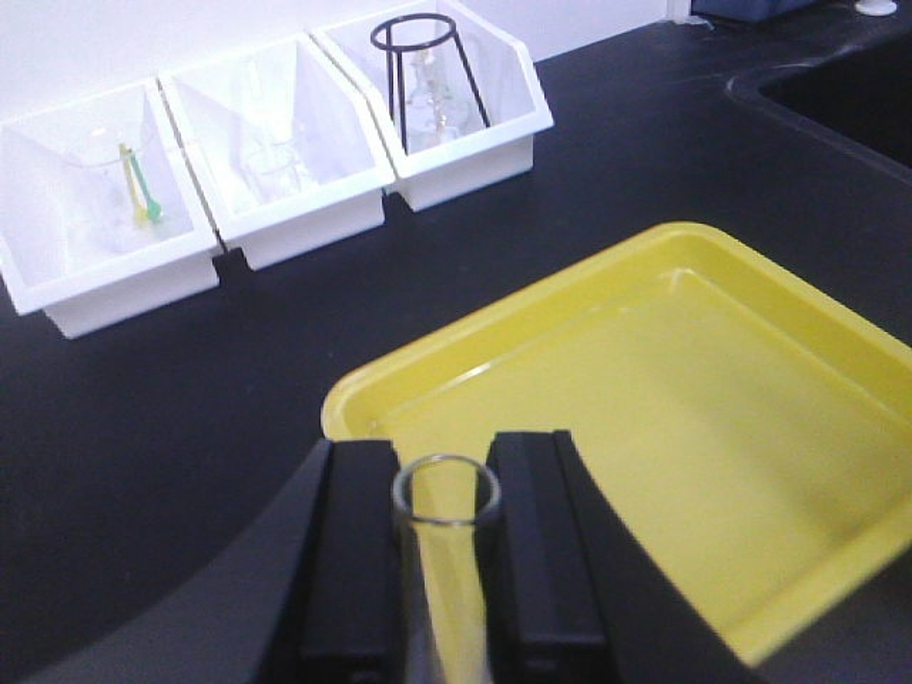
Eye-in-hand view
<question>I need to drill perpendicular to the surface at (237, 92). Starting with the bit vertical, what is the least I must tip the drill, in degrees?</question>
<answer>87°</answer>
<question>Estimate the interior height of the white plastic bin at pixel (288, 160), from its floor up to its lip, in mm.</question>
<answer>103 millimeters</answer>
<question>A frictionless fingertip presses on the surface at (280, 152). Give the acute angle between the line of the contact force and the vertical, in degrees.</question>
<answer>14°</answer>
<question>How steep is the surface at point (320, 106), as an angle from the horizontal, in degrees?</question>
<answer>80°</answer>
